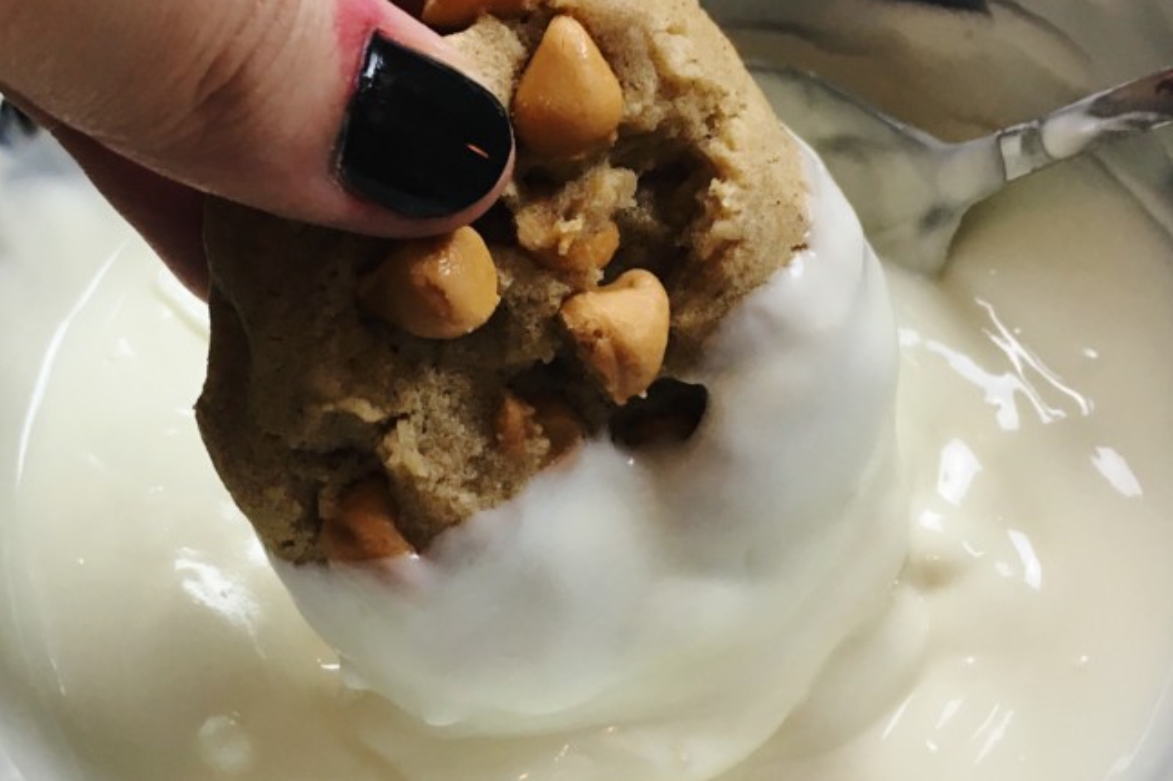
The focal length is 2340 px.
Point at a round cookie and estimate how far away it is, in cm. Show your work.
Position in the image: (517, 287)
Edge pixels: (252, 522), (727, 44)
Size in pixels = √((727 − 252)² + (522 − 44)²) = 674 px
Real size ≈ 5.3 cm
Depth = focal length × real size / size in pixels = 2340 × 5.3 / 674 = 18.4 cm
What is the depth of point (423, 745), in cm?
20.4
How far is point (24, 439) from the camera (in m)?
0.226
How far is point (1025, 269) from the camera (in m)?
0.231
